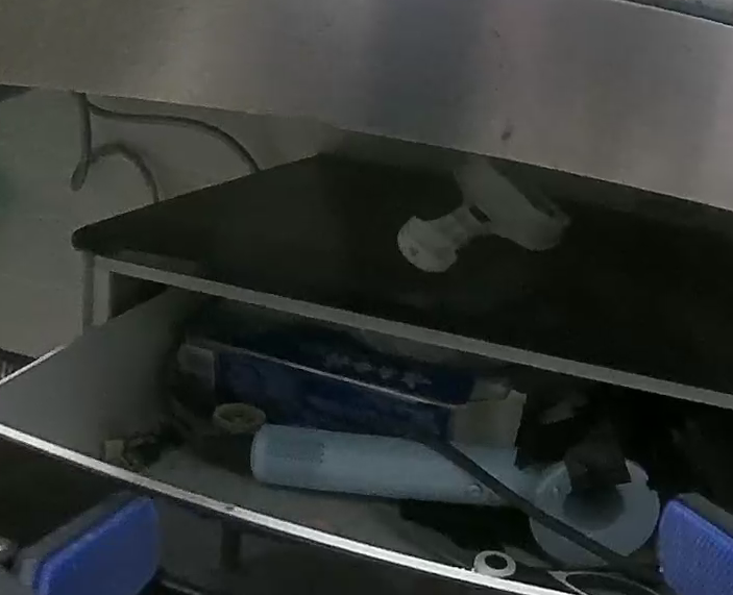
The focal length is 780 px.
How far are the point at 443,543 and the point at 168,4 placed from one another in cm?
32.2

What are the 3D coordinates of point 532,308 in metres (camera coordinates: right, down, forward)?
(0.095, 0.006, 0.435)

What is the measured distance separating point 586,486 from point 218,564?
264mm

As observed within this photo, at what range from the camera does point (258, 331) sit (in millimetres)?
547

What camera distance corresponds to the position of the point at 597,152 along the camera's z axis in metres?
0.278

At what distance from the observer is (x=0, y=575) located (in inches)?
3.18

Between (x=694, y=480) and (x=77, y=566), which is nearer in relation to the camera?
(x=77, y=566)

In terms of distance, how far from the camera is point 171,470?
0.481m

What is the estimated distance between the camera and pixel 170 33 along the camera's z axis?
314 mm

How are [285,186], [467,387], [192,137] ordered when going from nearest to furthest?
[467,387], [285,186], [192,137]

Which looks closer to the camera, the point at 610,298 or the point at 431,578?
the point at 431,578

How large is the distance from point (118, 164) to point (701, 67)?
2.646 feet

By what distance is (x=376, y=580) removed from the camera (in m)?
0.184

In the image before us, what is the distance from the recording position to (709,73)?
256mm

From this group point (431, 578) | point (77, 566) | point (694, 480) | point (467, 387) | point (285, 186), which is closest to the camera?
point (77, 566)

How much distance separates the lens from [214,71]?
31.4cm

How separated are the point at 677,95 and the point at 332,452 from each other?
0.295 m

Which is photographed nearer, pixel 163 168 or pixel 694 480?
pixel 694 480

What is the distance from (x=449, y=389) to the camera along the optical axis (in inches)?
19.25

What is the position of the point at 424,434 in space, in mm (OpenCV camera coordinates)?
(37, 87, 485)

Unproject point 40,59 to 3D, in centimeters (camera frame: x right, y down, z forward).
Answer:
(-15.9, -11.5, 33.9)

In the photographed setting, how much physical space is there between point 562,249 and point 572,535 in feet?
0.722

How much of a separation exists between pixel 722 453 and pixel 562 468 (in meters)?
0.091
